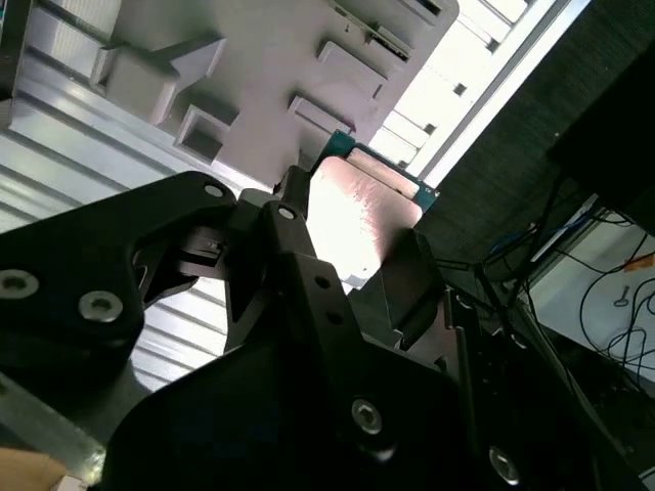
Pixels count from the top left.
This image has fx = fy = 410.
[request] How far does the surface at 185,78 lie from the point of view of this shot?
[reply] Looks like 25.6 cm.
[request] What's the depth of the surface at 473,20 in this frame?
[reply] Depth: 31.0 cm.
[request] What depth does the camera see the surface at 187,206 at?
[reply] The surface at 187,206 sits about 9.7 cm away.
